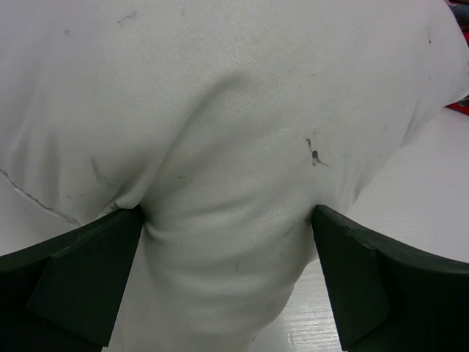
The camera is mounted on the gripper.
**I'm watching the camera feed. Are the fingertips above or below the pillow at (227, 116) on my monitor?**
below

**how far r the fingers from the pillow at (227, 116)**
2.2 inches

